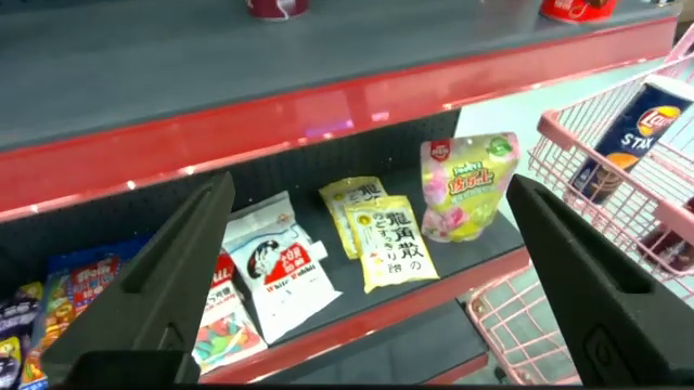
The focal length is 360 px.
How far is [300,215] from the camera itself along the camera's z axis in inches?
28.14

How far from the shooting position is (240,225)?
2.040ft

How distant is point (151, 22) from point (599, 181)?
67.3 centimetres

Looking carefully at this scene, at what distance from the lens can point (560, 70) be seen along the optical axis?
326mm

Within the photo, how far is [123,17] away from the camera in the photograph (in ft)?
1.226

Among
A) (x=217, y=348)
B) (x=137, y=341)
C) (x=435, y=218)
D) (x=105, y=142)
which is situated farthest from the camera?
(x=435, y=218)

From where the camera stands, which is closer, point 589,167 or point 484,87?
point 484,87

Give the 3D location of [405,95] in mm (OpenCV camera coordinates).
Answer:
(47, -85, 282)

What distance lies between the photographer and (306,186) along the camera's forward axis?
0.741 meters

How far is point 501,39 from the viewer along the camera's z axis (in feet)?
0.979

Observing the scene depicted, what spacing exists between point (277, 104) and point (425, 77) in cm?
12.1

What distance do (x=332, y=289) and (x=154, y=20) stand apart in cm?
44.1

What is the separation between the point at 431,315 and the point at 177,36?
90.2 centimetres

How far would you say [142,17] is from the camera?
0.372 metres

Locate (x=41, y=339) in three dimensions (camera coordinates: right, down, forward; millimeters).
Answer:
(-443, 200, 513)

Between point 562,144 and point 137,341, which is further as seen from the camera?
point 562,144

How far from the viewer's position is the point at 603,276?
83 mm

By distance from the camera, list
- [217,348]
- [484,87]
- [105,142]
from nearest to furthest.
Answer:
[105,142], [484,87], [217,348]

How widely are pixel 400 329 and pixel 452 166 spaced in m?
0.555

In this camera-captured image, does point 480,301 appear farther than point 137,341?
Yes

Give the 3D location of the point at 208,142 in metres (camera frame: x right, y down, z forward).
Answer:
(-0.095, -0.041, 0.244)

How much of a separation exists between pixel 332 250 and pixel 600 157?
45.4 centimetres

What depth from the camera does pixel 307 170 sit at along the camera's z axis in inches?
28.05
